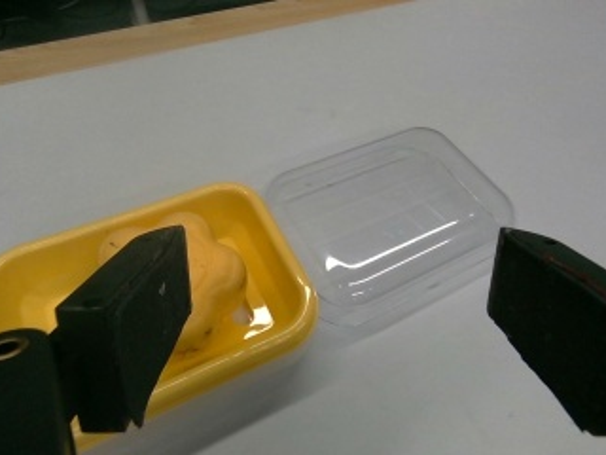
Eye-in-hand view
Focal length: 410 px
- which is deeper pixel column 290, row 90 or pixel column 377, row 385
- pixel column 290, row 90
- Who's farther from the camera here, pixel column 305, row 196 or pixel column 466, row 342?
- pixel column 305, row 196
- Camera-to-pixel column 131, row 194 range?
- about 34.6 cm
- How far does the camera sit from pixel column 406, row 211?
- about 37.7 cm
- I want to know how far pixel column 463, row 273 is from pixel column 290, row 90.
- about 26.7 cm
